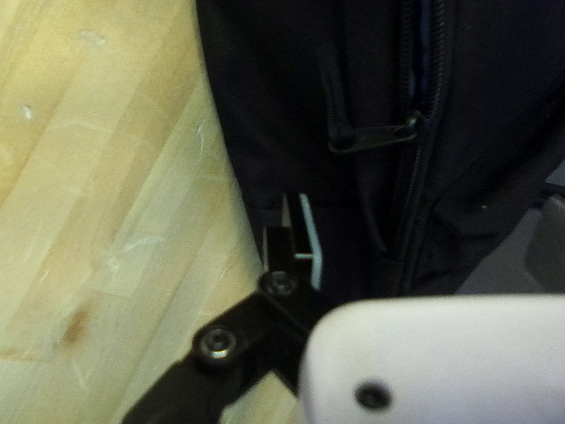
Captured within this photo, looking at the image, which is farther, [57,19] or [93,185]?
[93,185]

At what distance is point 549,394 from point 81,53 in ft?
0.663

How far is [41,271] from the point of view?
0.638 feet

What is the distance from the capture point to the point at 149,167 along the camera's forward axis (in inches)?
8.71

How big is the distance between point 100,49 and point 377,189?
0.150m

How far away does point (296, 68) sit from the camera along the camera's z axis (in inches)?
8.07

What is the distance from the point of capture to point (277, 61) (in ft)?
0.683

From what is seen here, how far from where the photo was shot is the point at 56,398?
219mm

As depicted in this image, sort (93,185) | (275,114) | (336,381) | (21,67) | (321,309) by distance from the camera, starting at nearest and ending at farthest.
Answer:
(336,381)
(321,309)
(21,67)
(93,185)
(275,114)

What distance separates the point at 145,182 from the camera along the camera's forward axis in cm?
22.2

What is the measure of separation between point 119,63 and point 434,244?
192 mm

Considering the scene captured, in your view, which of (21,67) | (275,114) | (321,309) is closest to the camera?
(321,309)

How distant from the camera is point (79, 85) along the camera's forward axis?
0.184 metres

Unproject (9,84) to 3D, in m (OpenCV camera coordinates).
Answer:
(-0.115, -0.054, 0.164)

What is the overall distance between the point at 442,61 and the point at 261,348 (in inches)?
5.36

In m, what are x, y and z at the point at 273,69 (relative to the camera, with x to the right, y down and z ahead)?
(-0.005, -0.074, 0.213)

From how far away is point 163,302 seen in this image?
254 millimetres

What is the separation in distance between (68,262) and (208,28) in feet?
0.460

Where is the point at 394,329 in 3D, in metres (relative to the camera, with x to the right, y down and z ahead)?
(0.023, 0.024, 0.087)

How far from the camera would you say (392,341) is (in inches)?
3.27

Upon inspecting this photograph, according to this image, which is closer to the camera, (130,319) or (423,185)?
(423,185)

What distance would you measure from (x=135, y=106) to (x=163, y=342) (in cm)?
15.0

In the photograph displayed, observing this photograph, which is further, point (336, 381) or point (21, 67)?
point (21, 67)
